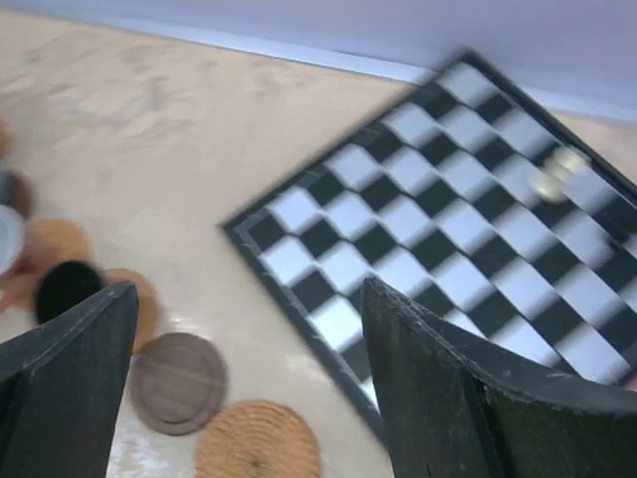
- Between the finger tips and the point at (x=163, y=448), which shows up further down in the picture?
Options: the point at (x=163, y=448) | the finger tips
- the point at (x=163, y=448)
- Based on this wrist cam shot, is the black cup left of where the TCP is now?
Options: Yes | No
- Yes
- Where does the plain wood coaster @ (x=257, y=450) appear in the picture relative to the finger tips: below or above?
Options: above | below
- below
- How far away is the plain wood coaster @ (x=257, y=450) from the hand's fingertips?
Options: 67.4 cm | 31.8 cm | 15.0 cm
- 31.8 cm
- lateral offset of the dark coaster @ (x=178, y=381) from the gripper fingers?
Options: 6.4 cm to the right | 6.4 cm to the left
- 6.4 cm to the left
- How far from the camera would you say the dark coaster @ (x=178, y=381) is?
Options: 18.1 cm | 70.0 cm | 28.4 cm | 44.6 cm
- 44.6 cm
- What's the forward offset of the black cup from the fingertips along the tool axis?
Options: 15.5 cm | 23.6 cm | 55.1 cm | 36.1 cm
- 15.5 cm
